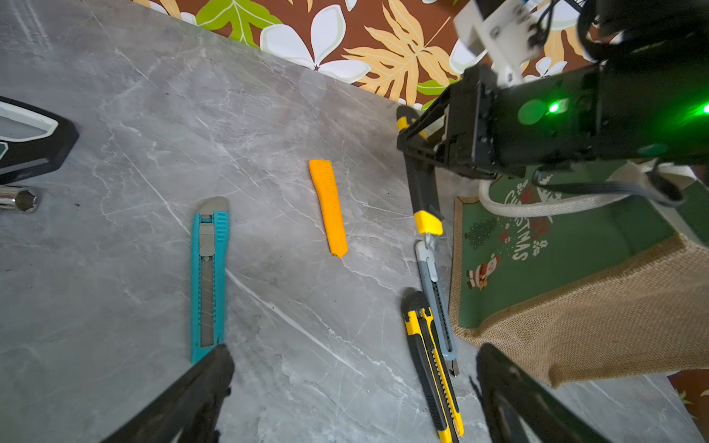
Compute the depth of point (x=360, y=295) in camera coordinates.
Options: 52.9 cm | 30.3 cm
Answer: 30.3 cm
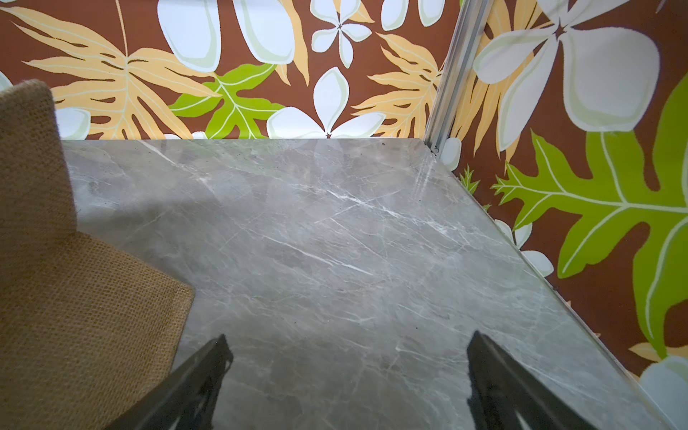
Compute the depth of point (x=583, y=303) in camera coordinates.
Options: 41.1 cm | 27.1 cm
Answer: 27.1 cm
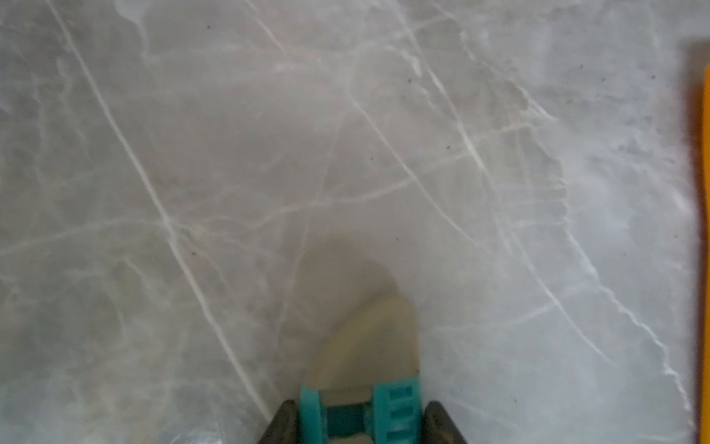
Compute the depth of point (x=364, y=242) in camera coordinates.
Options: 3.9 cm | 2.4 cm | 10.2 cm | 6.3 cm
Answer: 10.2 cm
